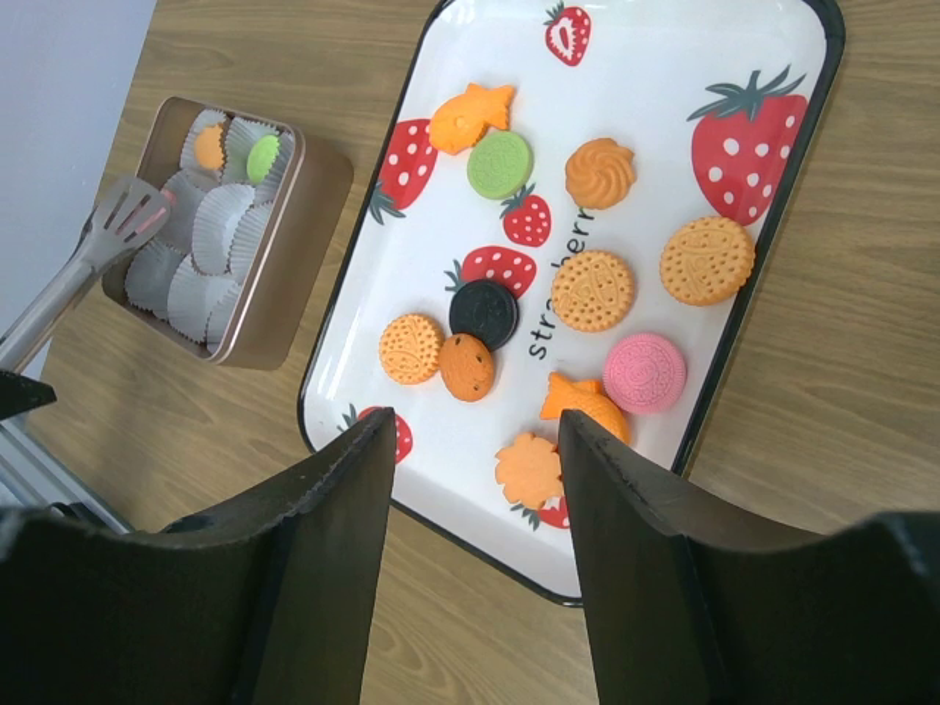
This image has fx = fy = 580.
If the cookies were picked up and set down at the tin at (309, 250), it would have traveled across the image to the left.
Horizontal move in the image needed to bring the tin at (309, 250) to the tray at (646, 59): right.
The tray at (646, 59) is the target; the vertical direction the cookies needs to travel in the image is up.
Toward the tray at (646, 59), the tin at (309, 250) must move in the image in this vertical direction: up.
